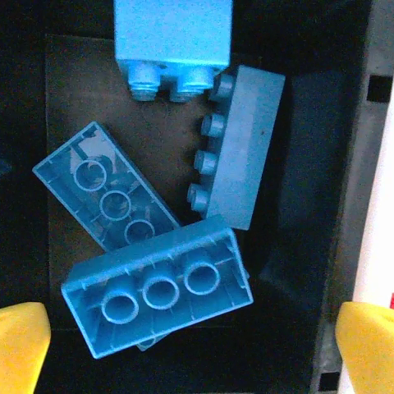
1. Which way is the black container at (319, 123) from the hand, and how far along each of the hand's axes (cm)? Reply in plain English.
Relative to the gripper's fingertips, the black container at (319, 123) is positioned 4.1 cm to the right, 4.9 cm up and 3.5 cm forward.
